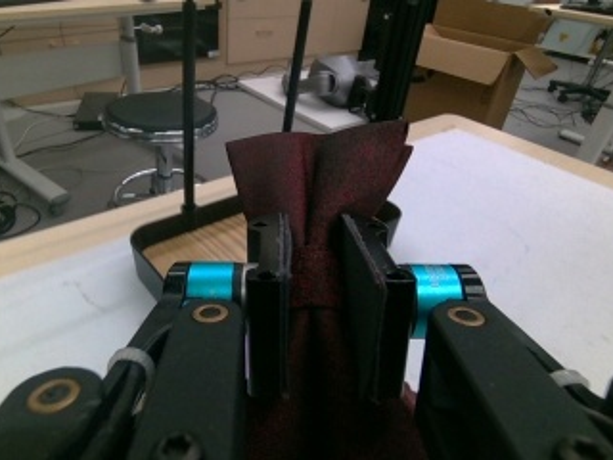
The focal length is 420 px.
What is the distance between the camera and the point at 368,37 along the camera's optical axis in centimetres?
343.5

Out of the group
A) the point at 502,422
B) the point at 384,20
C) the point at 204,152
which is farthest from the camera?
the point at 384,20

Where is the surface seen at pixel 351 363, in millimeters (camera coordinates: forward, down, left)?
(87, 27, -9)

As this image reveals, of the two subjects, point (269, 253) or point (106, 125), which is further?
point (106, 125)

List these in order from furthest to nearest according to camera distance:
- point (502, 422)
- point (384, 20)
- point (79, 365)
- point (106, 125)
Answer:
point (384, 20) → point (106, 125) → point (79, 365) → point (502, 422)

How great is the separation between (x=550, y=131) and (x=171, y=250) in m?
2.863

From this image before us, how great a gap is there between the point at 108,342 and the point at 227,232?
0.122 meters

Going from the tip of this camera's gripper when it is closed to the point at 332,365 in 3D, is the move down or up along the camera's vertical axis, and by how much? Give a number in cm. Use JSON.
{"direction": "down", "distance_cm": 2.0}

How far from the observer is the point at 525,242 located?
15.26 inches

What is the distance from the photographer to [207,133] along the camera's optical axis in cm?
111.9

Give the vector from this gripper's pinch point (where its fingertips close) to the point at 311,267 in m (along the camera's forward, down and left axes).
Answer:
(-0.019, 0.001, 0.000)

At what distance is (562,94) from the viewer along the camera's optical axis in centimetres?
330.5

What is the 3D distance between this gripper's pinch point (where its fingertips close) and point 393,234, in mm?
243

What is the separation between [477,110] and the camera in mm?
1909

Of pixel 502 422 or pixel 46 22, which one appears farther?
pixel 46 22

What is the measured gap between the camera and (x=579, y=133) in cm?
264.8

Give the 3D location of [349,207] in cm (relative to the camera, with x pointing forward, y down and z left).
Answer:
(9.8, -0.5, -1.0)

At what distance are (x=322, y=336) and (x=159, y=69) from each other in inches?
108.42

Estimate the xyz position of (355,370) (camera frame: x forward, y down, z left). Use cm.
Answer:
(8.6, 2.9, -1.0)

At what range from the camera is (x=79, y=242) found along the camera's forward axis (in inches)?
12.38

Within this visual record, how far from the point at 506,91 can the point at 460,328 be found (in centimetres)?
212.3

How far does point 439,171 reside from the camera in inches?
19.22

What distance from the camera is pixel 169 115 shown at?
1.101m

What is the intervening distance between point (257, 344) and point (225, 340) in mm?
18

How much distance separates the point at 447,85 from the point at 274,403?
2087 mm

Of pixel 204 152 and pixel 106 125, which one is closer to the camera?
pixel 106 125

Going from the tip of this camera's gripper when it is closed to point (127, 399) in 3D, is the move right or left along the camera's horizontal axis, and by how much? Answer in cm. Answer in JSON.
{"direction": "left", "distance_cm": 2.6}
